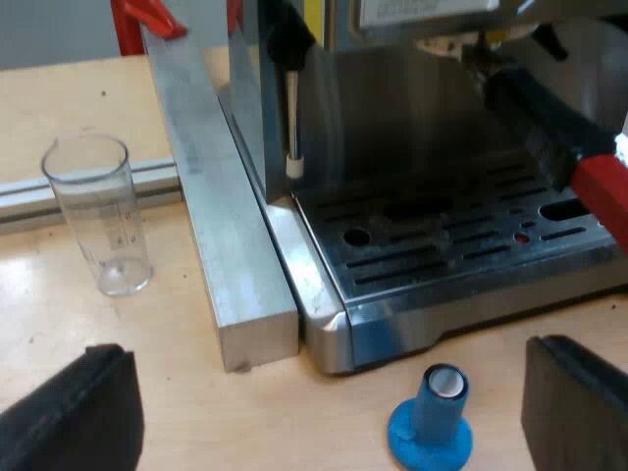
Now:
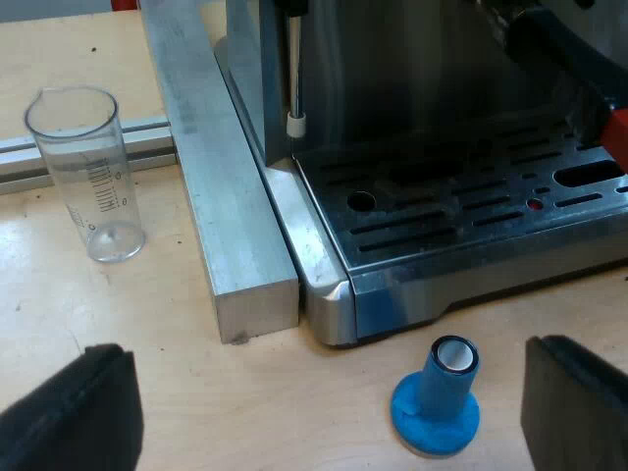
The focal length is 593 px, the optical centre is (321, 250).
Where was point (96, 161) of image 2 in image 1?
[107, 200]
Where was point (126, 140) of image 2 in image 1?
[135, 181]
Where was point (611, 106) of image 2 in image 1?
[578, 156]
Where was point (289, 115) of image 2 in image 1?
[288, 157]
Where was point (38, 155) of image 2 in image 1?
[51, 196]
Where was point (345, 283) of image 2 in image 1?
[342, 314]
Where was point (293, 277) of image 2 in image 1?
[293, 308]
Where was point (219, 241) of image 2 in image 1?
[223, 275]
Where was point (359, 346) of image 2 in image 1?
[357, 374]
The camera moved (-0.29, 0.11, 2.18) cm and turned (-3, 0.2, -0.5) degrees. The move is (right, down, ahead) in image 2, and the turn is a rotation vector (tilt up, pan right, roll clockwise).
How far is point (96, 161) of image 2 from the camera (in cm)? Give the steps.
Match in image 1: (107, 200)
Lens distortion: small
With the camera's turn undone = (107, 200) rotated by (3, -0.2, 0.5) degrees = (104, 167)
Parallax in x = 104 − 96 = 8 px, too small to triangulate
Estimated depth ≈ 36.1 cm
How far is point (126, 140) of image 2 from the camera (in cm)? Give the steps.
Match in image 1: (135, 181)
Lens distortion: small
With the camera's turn undone = (135, 181) rotated by (3, -0.2, 0.5) degrees = (132, 148)
Parallax in y = 148 − 140 = 8 px, too small to triangulate
Estimated depth ≈ 46.5 cm
